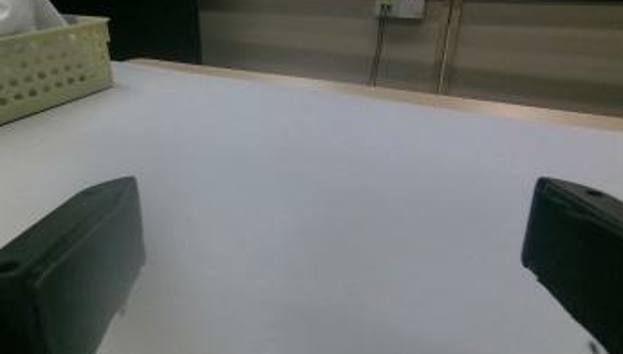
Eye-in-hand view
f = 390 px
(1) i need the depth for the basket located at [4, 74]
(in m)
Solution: The camera is 0.370 m from the basket located at [4, 74].
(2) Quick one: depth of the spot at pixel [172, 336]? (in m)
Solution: It's 0.178 m away.
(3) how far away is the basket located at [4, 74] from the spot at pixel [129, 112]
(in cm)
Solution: I'd say 12.0 cm.
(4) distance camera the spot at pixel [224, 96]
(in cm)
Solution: The camera is 45.4 cm from the spot at pixel [224, 96].
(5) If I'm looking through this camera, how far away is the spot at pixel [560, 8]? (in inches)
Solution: 50.2 in, roughly.
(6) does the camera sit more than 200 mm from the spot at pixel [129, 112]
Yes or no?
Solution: Yes.
